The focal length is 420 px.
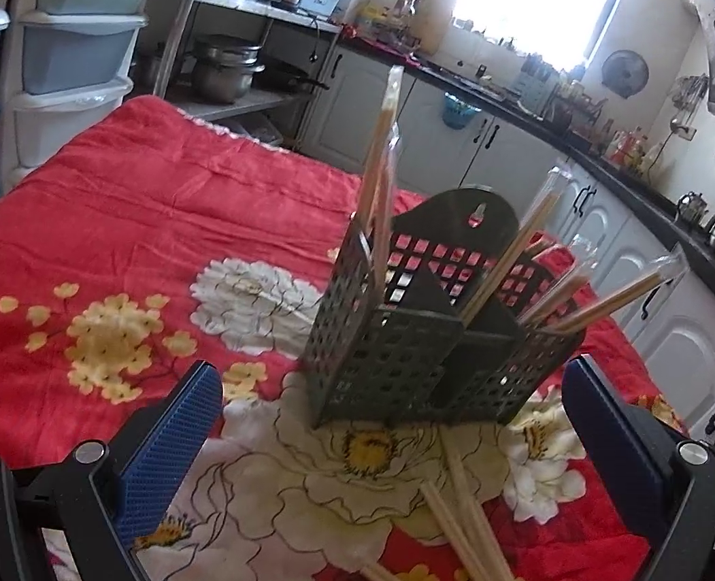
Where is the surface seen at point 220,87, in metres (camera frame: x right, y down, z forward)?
(-0.448, -0.632, 1.172)

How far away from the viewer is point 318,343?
11.23 inches

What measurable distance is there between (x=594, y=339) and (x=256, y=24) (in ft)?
6.427

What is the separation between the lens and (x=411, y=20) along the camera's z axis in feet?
6.518

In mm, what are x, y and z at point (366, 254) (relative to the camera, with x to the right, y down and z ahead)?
(5, -20, 228)

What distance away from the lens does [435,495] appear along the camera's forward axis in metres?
0.241

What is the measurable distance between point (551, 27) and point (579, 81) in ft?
1.249

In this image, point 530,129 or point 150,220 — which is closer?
point 150,220

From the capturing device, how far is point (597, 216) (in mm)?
1285

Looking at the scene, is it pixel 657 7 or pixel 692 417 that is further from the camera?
pixel 657 7

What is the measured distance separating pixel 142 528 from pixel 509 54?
8.530ft

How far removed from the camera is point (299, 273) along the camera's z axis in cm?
38.6

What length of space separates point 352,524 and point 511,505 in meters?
0.122

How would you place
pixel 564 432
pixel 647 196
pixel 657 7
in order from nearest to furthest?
pixel 564 432 < pixel 647 196 < pixel 657 7

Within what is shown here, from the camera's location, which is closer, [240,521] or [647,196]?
[240,521]

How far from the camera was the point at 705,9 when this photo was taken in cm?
104.8

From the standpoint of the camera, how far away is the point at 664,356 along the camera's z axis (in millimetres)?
702

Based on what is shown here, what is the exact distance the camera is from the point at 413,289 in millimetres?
282

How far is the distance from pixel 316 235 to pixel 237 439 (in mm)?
268

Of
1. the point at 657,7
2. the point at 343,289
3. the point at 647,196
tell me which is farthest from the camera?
the point at 657,7

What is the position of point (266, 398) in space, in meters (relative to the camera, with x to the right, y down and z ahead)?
(-0.060, 0.071, 0.264)

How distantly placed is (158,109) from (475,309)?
0.531m

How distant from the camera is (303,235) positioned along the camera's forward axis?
440mm
